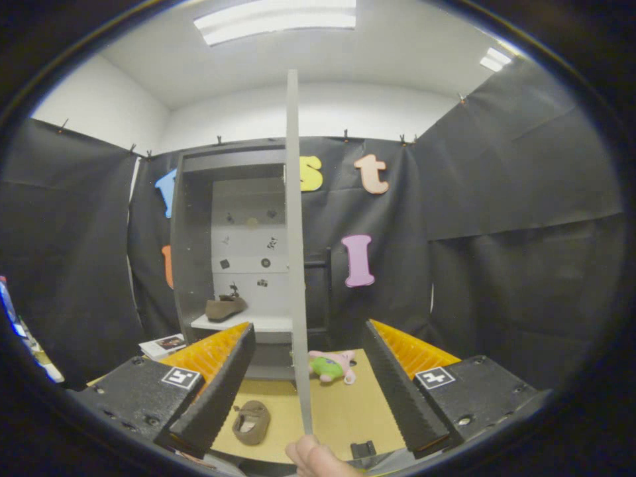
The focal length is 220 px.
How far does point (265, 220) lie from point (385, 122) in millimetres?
1296

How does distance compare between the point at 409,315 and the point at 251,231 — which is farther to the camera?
the point at 409,315

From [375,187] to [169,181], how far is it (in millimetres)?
1209

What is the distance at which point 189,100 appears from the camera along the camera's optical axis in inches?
58.86

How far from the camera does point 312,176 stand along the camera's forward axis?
1.12 metres

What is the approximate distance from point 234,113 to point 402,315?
2.12 m

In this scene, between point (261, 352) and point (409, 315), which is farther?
point (409, 315)

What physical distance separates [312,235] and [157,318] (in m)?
1.06

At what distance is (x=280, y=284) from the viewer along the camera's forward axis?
0.83 metres

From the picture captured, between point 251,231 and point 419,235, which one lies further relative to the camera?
point 419,235

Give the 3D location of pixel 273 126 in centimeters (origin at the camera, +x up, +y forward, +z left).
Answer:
(101.2, 146.2, 32.8)

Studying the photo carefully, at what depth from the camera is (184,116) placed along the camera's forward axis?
1488 mm

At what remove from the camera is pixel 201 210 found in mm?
713

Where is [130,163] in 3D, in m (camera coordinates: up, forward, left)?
(0.586, 0.935, 1.206)

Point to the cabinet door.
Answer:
[293, 252]

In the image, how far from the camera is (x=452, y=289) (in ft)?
2.90

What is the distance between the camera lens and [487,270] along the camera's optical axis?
66.9cm

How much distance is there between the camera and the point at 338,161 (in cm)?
114.2
